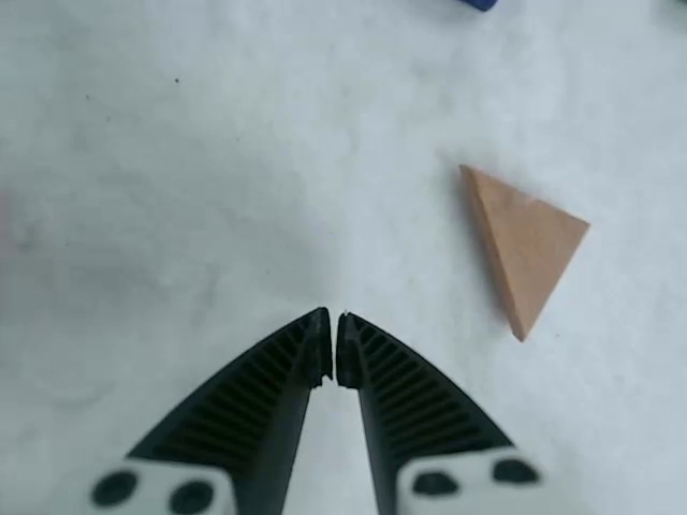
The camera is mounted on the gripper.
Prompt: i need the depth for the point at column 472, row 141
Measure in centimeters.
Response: 13.5 centimeters, roughly.

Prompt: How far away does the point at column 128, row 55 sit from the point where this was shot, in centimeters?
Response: 13.1 centimeters.

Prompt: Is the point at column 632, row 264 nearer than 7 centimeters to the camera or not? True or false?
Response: False

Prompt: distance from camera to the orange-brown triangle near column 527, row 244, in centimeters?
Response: 13.0 centimeters or so.

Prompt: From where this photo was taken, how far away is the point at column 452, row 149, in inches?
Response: The point at column 452, row 149 sits about 5.3 inches away.

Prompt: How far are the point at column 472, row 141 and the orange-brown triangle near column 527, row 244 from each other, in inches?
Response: Close to 1.3 inches.

